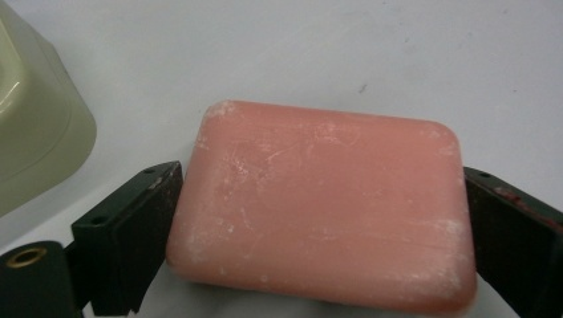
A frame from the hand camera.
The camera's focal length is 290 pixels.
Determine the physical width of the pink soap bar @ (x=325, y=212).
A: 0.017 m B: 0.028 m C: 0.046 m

C: 0.046 m

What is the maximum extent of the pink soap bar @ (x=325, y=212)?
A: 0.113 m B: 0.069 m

B: 0.069 m

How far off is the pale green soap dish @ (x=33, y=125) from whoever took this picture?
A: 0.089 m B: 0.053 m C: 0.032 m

A: 0.089 m

